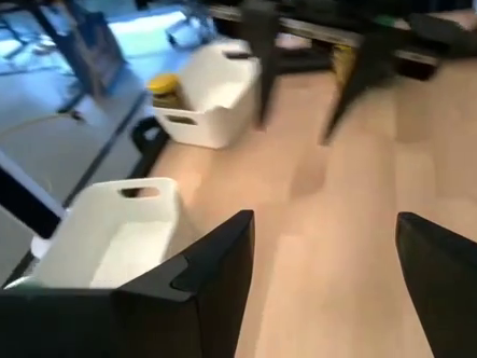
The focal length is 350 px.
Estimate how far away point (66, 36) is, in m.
2.382
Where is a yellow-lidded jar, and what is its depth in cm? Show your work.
Location: (166, 90)
Opposite edges: (160, 74), (171, 108)
Size in the image = sqrt((171 - 160)**2 + (108 - 74)**2) = 36 px
Actual size ~ 5.5 cm
Distance = focal length * actual size / size in the image = 350 * 5.5 / 36 = 53.5 cm
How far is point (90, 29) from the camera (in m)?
2.523
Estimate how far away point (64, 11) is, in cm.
214.9
